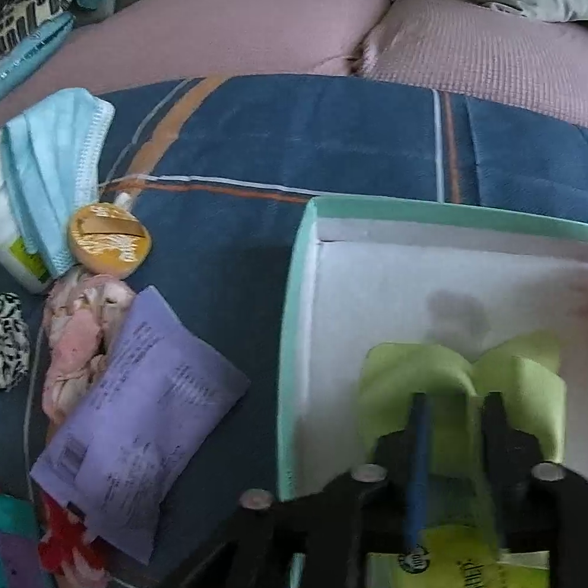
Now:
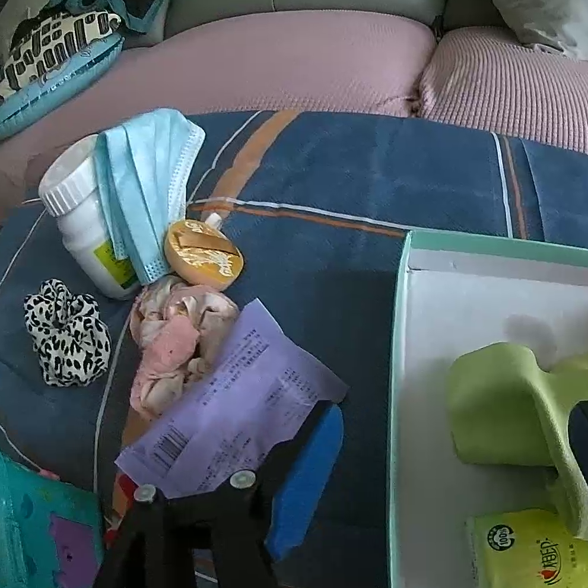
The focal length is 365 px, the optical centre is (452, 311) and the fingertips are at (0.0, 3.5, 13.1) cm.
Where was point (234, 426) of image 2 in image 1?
[130, 431]
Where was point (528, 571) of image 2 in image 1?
out of view
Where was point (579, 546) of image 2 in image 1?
[511, 566]
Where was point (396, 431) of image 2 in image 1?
[290, 431]
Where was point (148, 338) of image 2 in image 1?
[55, 336]
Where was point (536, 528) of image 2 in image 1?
[456, 548]
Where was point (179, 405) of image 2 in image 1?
[76, 410]
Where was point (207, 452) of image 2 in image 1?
[106, 460]
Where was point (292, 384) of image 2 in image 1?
[184, 382]
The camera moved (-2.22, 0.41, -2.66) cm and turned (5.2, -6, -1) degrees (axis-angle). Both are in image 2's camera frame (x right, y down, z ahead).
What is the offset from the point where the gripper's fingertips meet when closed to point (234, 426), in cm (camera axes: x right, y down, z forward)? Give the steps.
Match in image 1: (130, 431)
Lens distortion: too large to triangulate
Depth by eye ~ 12.6 cm
Right of the camera ~ -9.1 cm
Down from the camera ~ 4.8 cm
From the fingertips = (right, down, depth) - fingertips = (-9.1, 4.8, 12.6) - (0.0, 3.5, 13.1) = (-9.1, 1.3, -0.5) cm
Would the fingertips close on that exact spot? no
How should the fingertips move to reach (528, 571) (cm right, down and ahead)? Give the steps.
Match in image 1: out of view, so can't triangulate
Depth by eye ~ 11.2 cm
Right of the camera ~ 2.9 cm
Down from the camera ~ 10.0 cm
From the fingertips = (right, down, depth) - fingertips = (2.9, 10.0, 11.2) - (0.0, 3.5, 13.1) = (2.9, 6.5, -1.9) cm
Would the fingertips close on that exact spot? no
